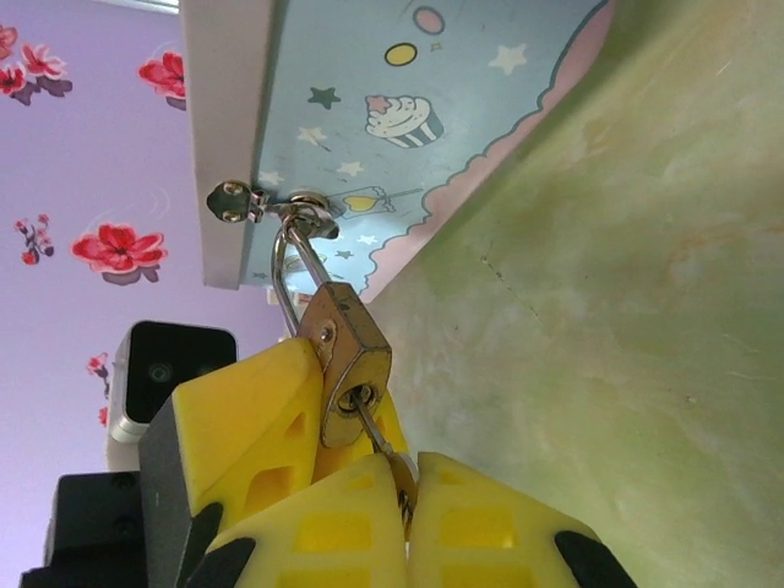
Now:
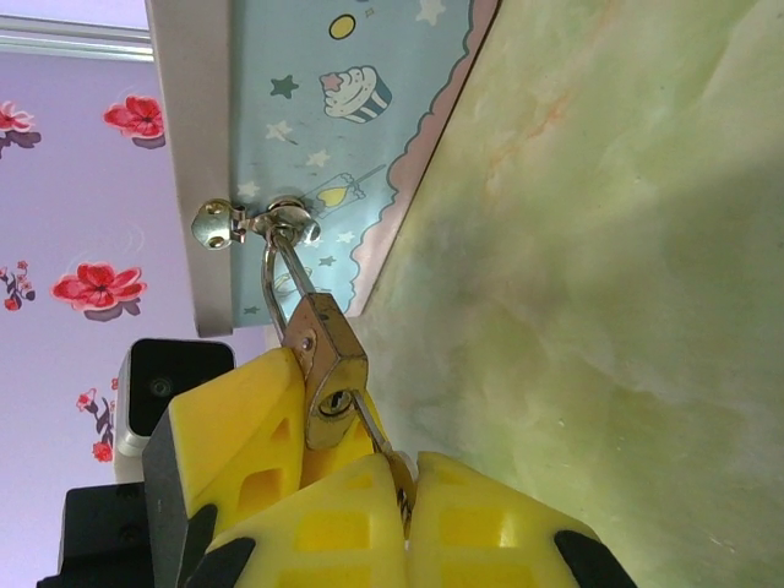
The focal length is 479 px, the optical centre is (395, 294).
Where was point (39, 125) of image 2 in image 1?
[70, 74]
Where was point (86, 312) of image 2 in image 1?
[104, 274]
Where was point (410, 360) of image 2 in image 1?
[497, 426]
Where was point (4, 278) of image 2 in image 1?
[23, 230]
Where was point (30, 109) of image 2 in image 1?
[63, 55]
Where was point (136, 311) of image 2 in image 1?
[155, 278]
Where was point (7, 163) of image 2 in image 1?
[36, 110]
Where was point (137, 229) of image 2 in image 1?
[163, 193]
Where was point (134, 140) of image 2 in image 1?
[167, 99]
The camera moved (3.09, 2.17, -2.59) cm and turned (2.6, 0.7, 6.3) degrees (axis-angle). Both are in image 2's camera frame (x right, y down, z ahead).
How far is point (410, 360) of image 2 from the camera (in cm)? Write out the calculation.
Match in image 1: (497, 426)
Lens distortion: small
Without the rotation = (497, 426) rotated by (-2.6, -0.7, -6.3) degrees = (507, 437)
Disparity in x = 507 - 410 = 97 px
Pixels from centre = 507 - 395 = 112 px
Depth = (focal length * move right - pixels from centre * move ahead) / disparity = (479 * 3.09 - 112 * (-2.59)) / 97 = (1480.11 - (-290.08)) / 97 = 1770.19 / 97 = 18.2 cm
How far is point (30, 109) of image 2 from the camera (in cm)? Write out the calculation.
Match in image 1: (63, 55)
Lens distortion: small
Without the rotation = (63, 55) rotated by (-2.6, -0.7, -6.3) degrees = (38, 117)
Disparity in x = 38 - 30 = 8 px, too small to triangulate
Estimated depth ≈ 69.7 cm
